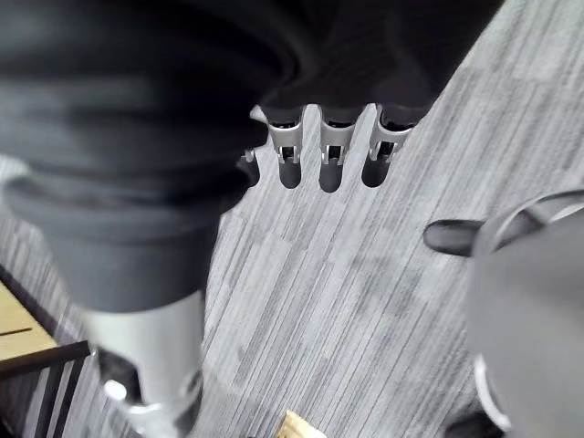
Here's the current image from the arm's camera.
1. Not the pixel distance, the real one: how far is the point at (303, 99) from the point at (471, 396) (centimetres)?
65.5 cm
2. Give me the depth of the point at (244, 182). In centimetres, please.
6.5 cm
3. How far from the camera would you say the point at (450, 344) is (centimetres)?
53.3 cm
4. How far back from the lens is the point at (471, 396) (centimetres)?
51.4 cm
